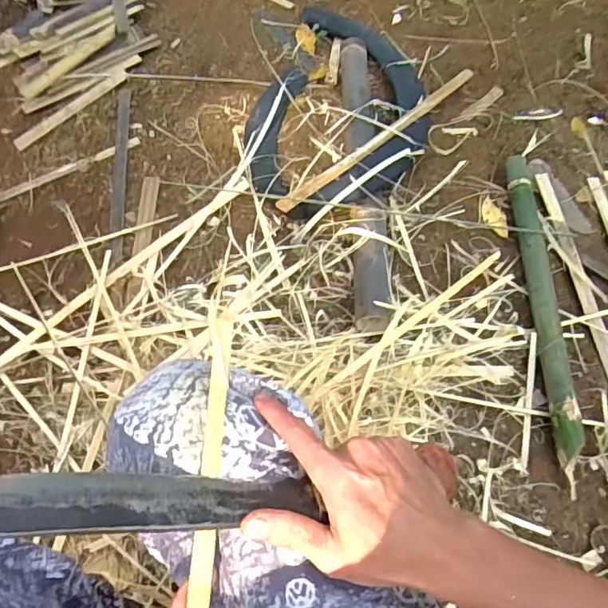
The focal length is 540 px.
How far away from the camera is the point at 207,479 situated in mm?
352

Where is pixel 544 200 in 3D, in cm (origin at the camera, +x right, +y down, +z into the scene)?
(47.0, -20.2, 105.7)

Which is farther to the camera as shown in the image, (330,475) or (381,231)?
(381,231)

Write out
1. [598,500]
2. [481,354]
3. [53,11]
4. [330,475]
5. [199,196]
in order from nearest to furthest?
[330,475]
[598,500]
[481,354]
[199,196]
[53,11]

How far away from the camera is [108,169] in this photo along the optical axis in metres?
1.006

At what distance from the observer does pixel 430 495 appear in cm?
36.0

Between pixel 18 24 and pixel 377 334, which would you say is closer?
pixel 377 334

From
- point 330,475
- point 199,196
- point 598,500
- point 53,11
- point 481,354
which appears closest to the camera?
point 330,475

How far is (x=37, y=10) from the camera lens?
44.23 inches

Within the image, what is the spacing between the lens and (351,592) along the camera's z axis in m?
0.366

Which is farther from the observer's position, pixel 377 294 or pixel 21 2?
pixel 21 2

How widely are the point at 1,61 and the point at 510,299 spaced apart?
106.8cm

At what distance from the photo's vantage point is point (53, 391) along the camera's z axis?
0.834 meters

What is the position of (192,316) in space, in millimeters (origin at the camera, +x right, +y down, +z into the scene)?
(-180, 20, 877)

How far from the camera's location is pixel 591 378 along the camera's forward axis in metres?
0.869

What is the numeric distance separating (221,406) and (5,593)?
17.1 centimetres

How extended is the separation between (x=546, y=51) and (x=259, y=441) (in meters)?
1.377

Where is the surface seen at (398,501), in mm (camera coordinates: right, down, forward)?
(60, 126, 346)

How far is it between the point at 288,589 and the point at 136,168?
84.9cm

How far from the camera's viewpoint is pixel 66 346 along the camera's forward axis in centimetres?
84.2

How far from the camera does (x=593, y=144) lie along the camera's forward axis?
118.0 centimetres

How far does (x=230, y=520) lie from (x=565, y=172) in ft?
3.491

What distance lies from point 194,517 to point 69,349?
1.955ft
